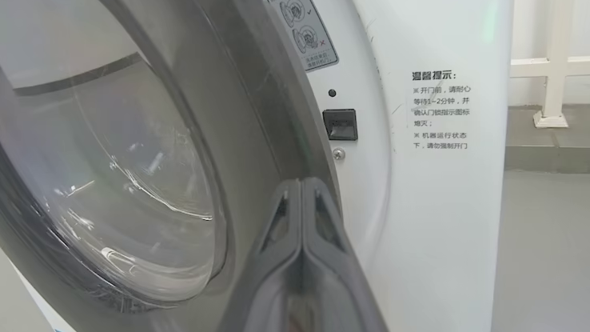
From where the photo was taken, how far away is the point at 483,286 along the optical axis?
27.8cm

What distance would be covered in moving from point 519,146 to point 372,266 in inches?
33.31

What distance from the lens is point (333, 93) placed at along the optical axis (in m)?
0.26

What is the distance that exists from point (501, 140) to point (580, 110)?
1.07 m

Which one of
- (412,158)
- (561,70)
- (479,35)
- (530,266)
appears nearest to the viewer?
(479,35)

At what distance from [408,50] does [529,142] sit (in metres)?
0.92

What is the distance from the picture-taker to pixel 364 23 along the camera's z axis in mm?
216

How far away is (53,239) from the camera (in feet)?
1.44

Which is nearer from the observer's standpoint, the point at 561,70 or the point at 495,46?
the point at 495,46

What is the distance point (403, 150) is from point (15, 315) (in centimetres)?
97.3

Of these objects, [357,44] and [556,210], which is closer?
[357,44]

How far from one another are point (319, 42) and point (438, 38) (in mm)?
75

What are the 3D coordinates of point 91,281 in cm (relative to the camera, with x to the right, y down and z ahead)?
(-22.4, 12.6, 43.5)

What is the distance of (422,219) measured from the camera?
26.7 cm

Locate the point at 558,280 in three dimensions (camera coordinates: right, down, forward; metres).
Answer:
(0.466, 0.202, 0.710)

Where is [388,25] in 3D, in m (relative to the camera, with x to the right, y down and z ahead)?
(0.052, -0.079, 0.212)

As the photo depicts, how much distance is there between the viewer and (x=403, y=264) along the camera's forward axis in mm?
293

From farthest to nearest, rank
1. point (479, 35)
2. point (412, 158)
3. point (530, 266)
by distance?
1. point (530, 266)
2. point (412, 158)
3. point (479, 35)

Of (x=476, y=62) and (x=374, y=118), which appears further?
(x=374, y=118)

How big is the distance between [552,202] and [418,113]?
82.2 cm

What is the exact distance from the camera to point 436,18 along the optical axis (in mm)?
202

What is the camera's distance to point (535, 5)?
954 millimetres

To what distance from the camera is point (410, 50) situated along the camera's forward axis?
0.704 feet
